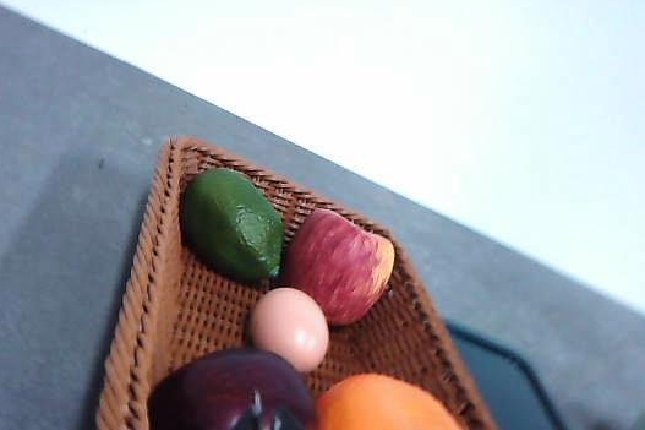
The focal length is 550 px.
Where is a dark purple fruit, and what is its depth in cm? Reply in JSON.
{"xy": [219, 402], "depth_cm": 20.1}
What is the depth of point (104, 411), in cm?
17.8
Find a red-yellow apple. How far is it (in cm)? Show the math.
Position in the image: (338, 264)
Endpoints: (288, 245), (381, 293)
Apparent size = √((381 − 288)² + (293 − 245)²) = 105 px
True size ≈ 6.9 cm
Depth = focal length × true size ÷ apparent size = 550 × 6.9 ÷ 105 = 36.1 cm
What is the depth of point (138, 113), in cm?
55.9
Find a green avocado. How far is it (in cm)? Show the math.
Position in the image: (231, 224)
Endpoints: (187, 185), (279, 270)
Apparent size = √((279 − 187)² + (270 − 185)²) = 125 px
True size ≈ 8.1 cm
Depth = focal length × true size ÷ apparent size = 550 × 8.1 ÷ 125 = 35.6 cm
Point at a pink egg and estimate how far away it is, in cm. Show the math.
Position in the image: (289, 327)
Endpoints: (255, 305), (328, 347)
Apparent size = √((328 − 255)² + (347 − 305)²) = 84 px
True size ≈ 4.8 cm
Depth = focal length × true size ÷ apparent size = 550 × 4.8 ÷ 84 = 31.4 cm
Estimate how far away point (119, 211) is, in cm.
39.6
